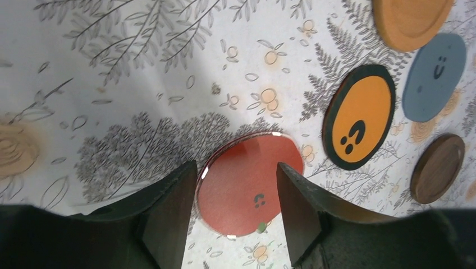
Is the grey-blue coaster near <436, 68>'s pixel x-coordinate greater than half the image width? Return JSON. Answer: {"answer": "yes"}
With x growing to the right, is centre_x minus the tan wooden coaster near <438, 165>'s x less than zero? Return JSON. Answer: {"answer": "yes"}
